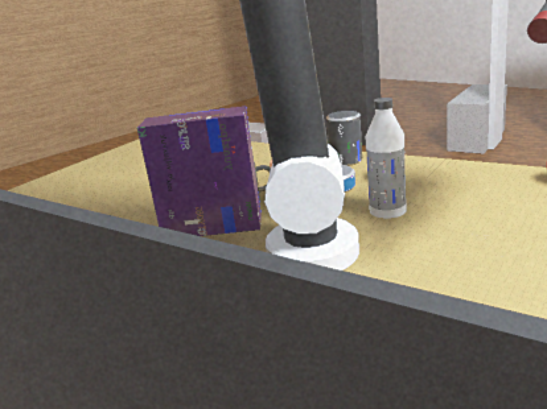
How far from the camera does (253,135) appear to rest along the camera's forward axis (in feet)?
8.763

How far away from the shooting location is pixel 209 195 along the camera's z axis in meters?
0.885

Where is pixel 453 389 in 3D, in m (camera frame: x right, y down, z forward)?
(0.104, 0.107, 0.303)

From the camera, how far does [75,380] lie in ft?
2.047

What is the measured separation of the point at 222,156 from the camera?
2.810 feet

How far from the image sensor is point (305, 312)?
34.8 cm

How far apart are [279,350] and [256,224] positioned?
1.746 ft

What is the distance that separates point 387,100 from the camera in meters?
0.833

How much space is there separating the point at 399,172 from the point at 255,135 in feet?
6.057

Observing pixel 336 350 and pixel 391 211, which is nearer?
pixel 336 350

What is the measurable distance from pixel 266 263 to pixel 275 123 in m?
0.362

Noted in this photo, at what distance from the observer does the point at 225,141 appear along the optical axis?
2.777 feet

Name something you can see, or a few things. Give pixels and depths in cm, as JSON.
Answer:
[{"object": "box", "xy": [201, 172], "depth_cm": 86.8}, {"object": "can", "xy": [345, 136], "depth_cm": 112.4}]

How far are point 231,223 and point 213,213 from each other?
1.47 inches

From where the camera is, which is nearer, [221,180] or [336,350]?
[336,350]

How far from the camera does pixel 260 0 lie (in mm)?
626

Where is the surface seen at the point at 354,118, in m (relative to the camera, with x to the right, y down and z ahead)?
(0.175, -0.187, 1.115)
